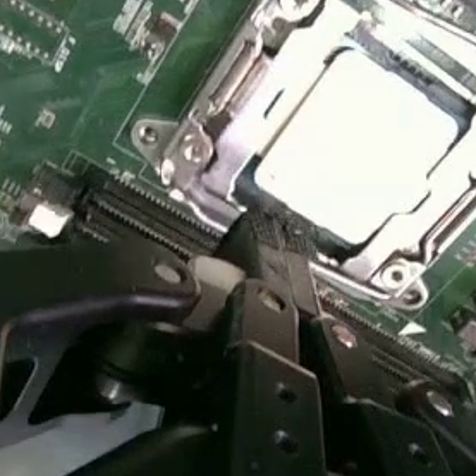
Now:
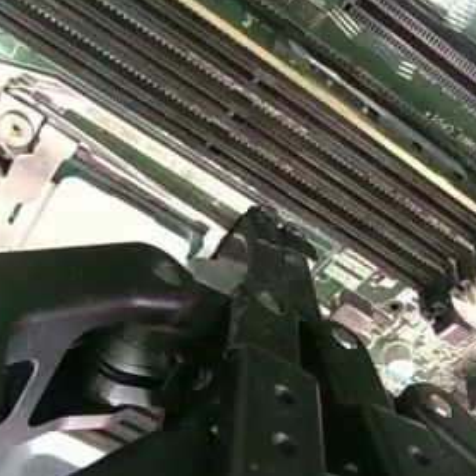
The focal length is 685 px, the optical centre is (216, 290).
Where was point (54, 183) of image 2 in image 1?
[325, 63]
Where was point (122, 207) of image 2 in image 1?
[396, 86]
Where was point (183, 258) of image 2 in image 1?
[448, 144]
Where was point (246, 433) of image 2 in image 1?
on the gripper
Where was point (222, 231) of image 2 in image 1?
out of view
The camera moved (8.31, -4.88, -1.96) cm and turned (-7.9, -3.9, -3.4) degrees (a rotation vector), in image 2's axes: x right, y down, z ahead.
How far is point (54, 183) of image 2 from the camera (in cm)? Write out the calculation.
In image 1: (325, 63)
Lens distortion: small
Corrected for the turn = (325, 63) rotated by (7.9, 3.9, 3.4) degrees = (399, -43)
Parallax in x = 399 - 54 = 345 px
Pixels from centre = 399 - 216 = 183 px
Depth = (focal length * move right - pixels from centre * move ahead) / parallax = (685 * 8.31 - 183 * (-1.96)) / 345 = (5692.35 - (-358.68)) / 345 = 6051.03 / 345 = 17.5 cm
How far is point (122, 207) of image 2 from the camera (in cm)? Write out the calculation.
In image 1: (396, 86)
Lens distortion: small
Corrected for the turn = (396, 86) rotated by (7.9, 3.9, 3.4) degrees = (474, -14)
Parallax in x = 474 - 122 = 352 px
Pixels from centre = 474 - 216 = 258 px
Depth = (focal length * move right - pixels from centre * move ahead) / parallax = (685 * 8.31 - 258 * (-1.96)) / 352 = (5692.35 - (-505.68)) / 352 = 6198.03 / 352 = 17.6 cm
